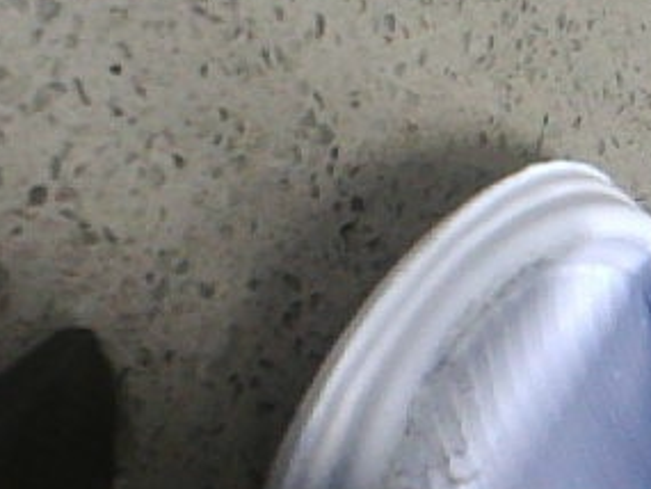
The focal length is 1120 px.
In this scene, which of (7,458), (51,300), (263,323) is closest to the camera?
(7,458)

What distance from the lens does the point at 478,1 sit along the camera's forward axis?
17.2cm

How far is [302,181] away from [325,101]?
0.011 meters

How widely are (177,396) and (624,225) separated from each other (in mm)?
67

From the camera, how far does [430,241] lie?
13.6cm

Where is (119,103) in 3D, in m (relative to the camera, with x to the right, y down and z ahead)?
(-0.024, -0.016, 0.134)

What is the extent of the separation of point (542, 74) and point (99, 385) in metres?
0.099

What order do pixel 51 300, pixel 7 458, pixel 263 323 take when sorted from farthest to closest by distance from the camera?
pixel 263 323
pixel 51 300
pixel 7 458

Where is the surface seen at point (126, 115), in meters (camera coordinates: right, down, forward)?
(-0.023, -0.015, 0.135)

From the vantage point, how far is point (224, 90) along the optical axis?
143 mm

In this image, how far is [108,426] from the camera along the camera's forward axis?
12.2cm

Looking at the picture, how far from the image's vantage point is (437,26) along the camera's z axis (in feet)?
0.547

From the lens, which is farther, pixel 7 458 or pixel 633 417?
pixel 633 417

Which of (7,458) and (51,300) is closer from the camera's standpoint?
(7,458)

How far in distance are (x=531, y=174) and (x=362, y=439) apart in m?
0.047

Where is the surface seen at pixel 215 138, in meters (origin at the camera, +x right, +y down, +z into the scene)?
(-0.014, -0.013, 0.143)

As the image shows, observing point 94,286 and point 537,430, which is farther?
point 537,430

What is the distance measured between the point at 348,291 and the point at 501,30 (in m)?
0.050

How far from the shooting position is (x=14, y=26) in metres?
0.125

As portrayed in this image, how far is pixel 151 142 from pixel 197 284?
0.019m

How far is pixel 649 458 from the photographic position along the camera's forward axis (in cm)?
16.5

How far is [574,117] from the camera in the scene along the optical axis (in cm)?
19.2

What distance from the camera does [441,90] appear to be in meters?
0.169
